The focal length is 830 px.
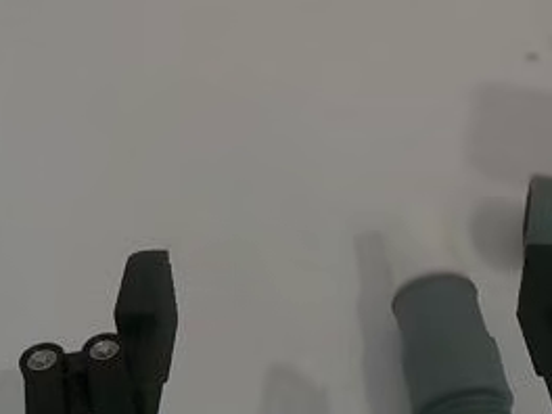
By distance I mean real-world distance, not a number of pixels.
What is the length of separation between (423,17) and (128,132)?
12.4cm

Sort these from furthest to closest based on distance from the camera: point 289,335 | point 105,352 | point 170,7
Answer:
1. point 170,7
2. point 289,335
3. point 105,352

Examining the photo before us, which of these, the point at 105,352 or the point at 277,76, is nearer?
the point at 105,352

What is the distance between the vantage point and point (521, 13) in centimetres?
31.7

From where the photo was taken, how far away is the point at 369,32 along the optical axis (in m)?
0.31

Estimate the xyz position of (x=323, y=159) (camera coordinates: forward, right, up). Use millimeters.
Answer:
(266, 15, 15)

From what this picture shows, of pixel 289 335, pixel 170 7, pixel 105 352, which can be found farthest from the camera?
pixel 170 7

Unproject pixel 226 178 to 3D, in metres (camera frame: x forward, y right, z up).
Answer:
(0.259, -0.015, 0.009)

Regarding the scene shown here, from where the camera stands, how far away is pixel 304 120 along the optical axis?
10.88 inches

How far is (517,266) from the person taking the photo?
0.24 m

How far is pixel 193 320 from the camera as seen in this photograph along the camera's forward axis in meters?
0.23

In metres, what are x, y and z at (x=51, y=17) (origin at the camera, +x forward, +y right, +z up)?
(0.305, -0.082, 0.070)

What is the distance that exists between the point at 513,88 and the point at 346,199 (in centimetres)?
8.2

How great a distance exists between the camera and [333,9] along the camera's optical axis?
31.4cm

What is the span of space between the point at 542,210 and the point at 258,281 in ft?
0.27

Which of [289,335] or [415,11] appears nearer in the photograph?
[289,335]

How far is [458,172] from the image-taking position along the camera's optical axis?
0.867 feet

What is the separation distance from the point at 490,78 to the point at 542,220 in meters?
0.08

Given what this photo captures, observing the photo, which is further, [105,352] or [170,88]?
[170,88]

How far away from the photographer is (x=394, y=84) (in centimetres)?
28.9

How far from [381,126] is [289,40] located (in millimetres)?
53

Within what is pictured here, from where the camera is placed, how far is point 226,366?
219mm

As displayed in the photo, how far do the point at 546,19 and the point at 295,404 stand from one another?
19.0 centimetres
